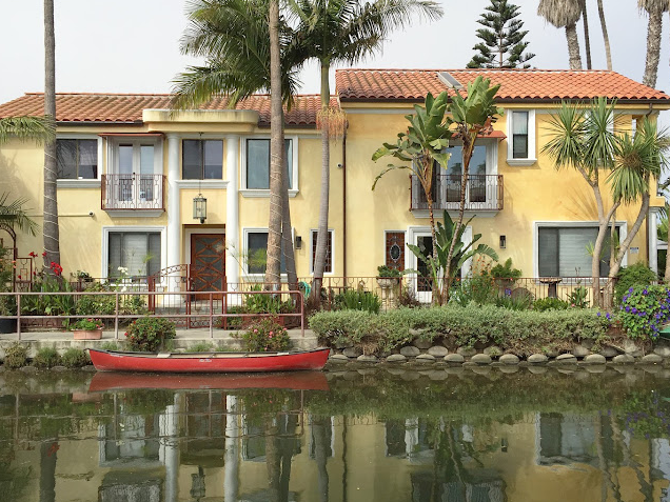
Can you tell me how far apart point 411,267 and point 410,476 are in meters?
12.2

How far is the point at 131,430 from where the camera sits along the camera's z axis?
9897 mm

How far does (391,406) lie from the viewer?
37.8 ft

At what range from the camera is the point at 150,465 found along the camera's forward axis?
8.34 meters

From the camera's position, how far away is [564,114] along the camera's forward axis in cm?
1764

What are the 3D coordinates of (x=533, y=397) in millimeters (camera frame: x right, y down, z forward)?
(3835, 2828, 12268)

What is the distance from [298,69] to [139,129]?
5.38 meters

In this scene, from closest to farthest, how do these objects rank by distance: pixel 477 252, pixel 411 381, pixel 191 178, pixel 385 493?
pixel 385 493 < pixel 411 381 < pixel 477 252 < pixel 191 178

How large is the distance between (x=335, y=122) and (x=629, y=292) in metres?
8.78

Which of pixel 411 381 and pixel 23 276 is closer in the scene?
pixel 411 381

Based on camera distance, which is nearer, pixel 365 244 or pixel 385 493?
pixel 385 493

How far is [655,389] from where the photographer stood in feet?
42.0

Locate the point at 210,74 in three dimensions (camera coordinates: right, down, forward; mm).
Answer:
(-3529, -5003, 17817)

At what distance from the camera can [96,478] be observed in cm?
787

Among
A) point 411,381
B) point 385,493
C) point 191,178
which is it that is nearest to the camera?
point 385,493

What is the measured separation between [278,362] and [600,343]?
26.3 ft

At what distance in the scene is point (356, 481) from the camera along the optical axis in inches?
305

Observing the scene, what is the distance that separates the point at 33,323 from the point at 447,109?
12.3 m

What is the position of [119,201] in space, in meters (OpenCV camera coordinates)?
(-6.77, -1.56, 19.79)

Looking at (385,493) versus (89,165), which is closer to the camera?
(385,493)

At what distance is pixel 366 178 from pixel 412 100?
9.19 feet

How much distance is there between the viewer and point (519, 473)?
806cm

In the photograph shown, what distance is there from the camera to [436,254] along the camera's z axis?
17.4 meters
